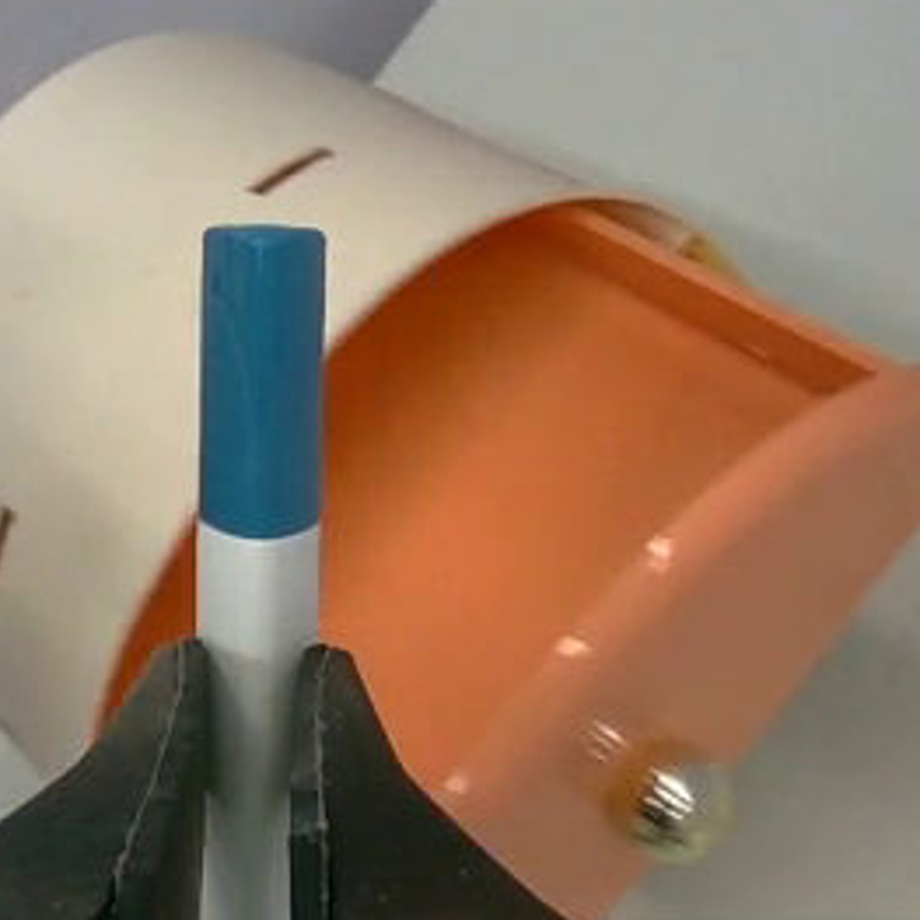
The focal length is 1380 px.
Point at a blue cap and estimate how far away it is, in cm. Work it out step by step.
Position in the image: (260, 267)
Edges: (262, 225), (262, 536)
Size in pixels = 536 − 225 = 311 px
Physical size ≈ 3.1 cm
Distance from the camera = focal length × physical size / size in pixels = 1380 × 3.1 / 311 = 13.8 cm
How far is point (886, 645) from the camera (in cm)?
45.0
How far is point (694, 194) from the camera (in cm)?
55.8
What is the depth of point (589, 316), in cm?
33.7
